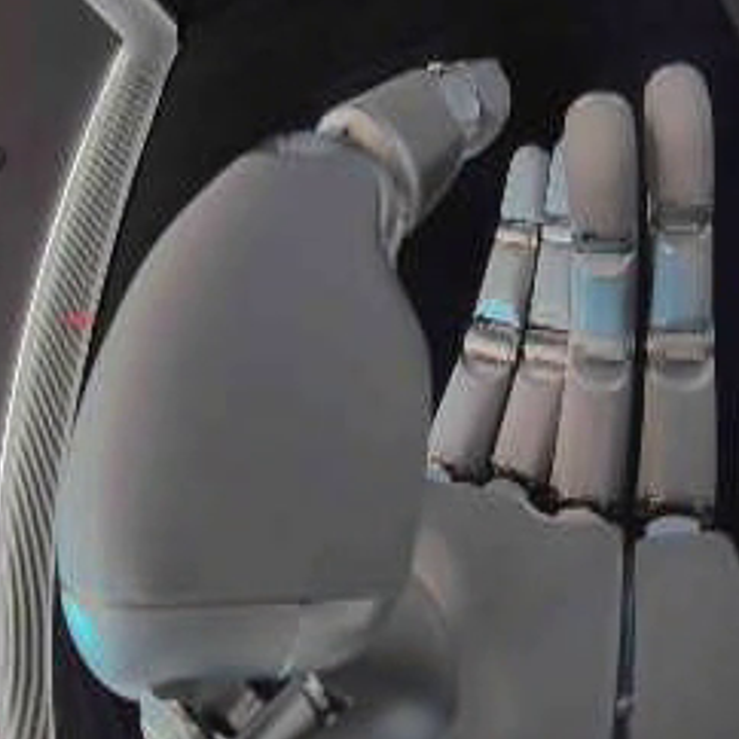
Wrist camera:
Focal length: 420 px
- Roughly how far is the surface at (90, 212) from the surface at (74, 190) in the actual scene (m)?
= 0.09
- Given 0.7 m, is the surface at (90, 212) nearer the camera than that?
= no
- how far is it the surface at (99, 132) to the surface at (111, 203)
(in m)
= 0.23
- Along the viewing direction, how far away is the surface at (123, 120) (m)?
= 1.35
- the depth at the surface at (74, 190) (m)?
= 1.26
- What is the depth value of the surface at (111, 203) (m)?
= 1.35
